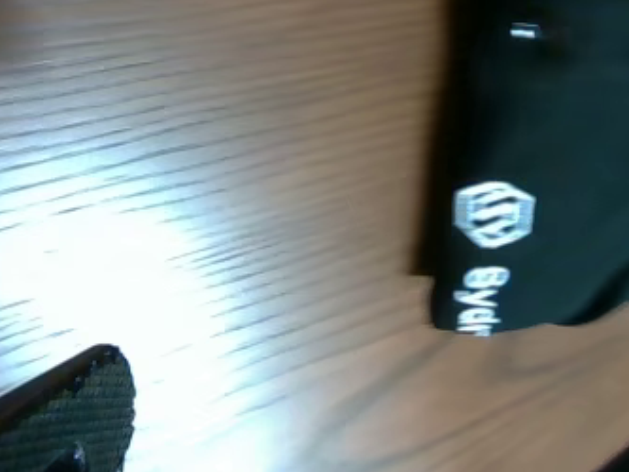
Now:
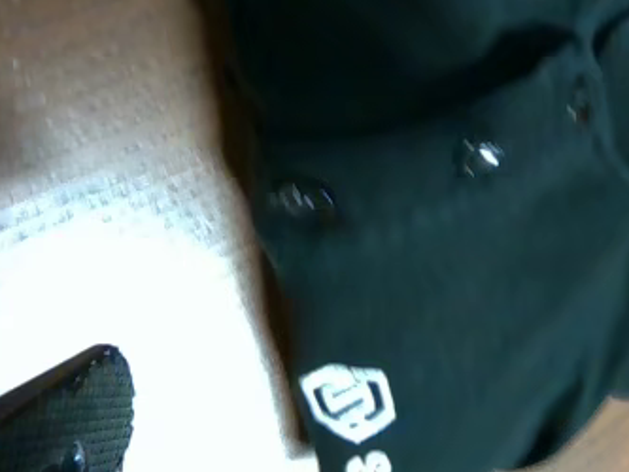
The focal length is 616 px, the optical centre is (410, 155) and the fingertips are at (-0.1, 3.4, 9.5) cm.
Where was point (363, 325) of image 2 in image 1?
[539, 146]
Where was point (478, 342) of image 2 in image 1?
[598, 193]
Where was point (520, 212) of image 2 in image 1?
out of view
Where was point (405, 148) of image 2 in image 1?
[619, 8]
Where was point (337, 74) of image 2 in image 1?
out of view
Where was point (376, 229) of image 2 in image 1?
[580, 66]
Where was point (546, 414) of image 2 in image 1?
[609, 280]
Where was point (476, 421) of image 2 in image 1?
[572, 262]
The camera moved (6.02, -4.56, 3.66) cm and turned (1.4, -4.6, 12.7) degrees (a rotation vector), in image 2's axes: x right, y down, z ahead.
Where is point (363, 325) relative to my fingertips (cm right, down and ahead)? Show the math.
Same point in image 1: (539, 146)
Lens distortion: small
With the camera's turn undone = (539, 146) rotated by (-1.4, 4.6, -12.7) degrees = (588, 127)
Shift in x = 588 - 363 = 225 px
Pixels from centre = 588 - 410 = 178 px
Depth = (focal length * move right - pixels from centre * move ahead) / shift = (616 * 6.02 - 178 * 3.66) / 225 = (3708.32 - 651.48) / 225 = 3056.84 / 225 = 13.6 cm
Right of the camera = (x - centre x) * depth / focal length = (363 - 410) * 13.6 / 616 = -1.0 cm
Down from the camera = (y - centre y) * depth / focal length = (325 - 155) * 13.6 / 616 = 3.8 cm
From the fingertips = (right, down, depth) - fingertips = (-1.0, 3.8, 13.6) - (-0.1, 3.4, 9.5) = (-0.9, 0.4, 4.1) cm
Between the fingers? no
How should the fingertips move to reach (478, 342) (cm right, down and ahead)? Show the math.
Same point in image 1: (598, 193)
Lens distortion: small
With the camera's turn undone = (598, 193) rotated by (-1.4, 4.6, -12.7) degrees = (659, 160)
Shift in y = 160 - 342 = -182 px
Pixels from centre = 160 - 155 = 5 px
Depth = (focal length * move down - pixels from centre * move ahead) / shift = (616 * (-4.56) - 5 * 3.66) / (-182) = (-2808.96 - 18.3) / (-182) = -2827.26 / (-182) = 15.5 cm
Right of the camera = (x - centre x) * depth / focal length = (478 - 410) * 15.5 / 616 = 1.7 cm
Down from the camera = (y - centre y) * depth / focal length = (342 - 155) * 15.5 / 616 = 4.7 cm
From the fingertips = (right, down, depth) - fingertips = (1.7, 4.7, 15.5) - (-0.1, 3.4, 9.5) = (1.8, 1.3, 6.0) cm
Between the fingers? no
